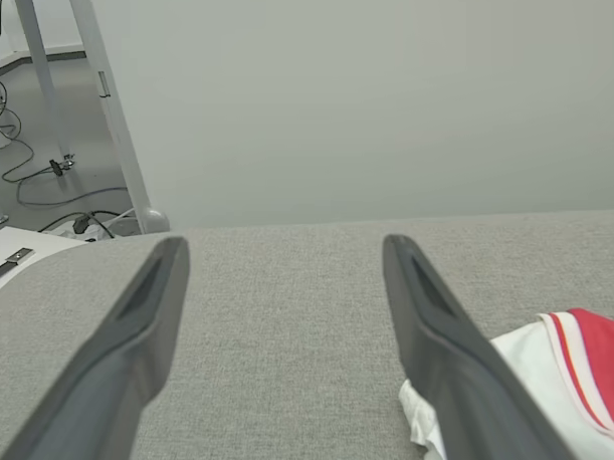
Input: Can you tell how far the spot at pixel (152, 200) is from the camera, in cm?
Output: Around 71.9 centimetres
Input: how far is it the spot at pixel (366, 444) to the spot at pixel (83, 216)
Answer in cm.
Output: Around 104.8 centimetres
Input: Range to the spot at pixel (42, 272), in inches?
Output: Around 17.0 inches
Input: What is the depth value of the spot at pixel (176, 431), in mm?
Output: Around 266 millimetres
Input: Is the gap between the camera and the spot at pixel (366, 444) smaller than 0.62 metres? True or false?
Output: True
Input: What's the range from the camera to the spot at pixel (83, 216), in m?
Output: Around 1.125 metres
